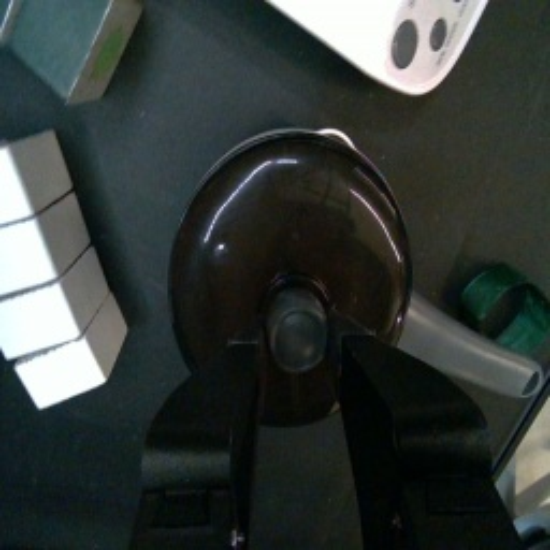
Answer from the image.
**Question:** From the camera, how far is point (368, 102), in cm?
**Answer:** 16.3 cm or so.

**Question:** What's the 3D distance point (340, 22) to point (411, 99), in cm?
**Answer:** 6.1 cm or so.

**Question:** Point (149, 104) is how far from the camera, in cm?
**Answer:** Around 15.6 cm.

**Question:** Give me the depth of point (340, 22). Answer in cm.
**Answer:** 12.2 cm.

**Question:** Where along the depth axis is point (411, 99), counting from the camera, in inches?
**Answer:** Estimated at 6.5 in.

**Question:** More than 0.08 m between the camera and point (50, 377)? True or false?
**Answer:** True.

